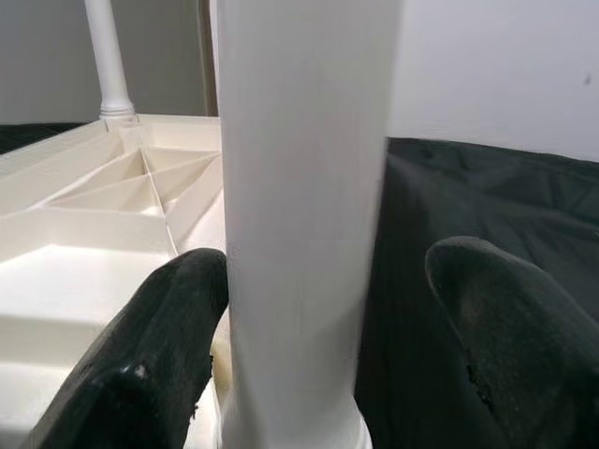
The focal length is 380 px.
Input: The leg @ (299, 215) or point (117, 133), farther from camera? Answer in a sentence.
Output: The more distant is point (117, 133).
Input: Point (583, 94) or point (491, 286), farther from camera? Answer in a sentence.
Output: The more distant is point (583, 94).
Input: How far into the scene is point (256, 206), counting from the camera (m)? Answer in a sentence.
Output: I'd say 0.068 meters.
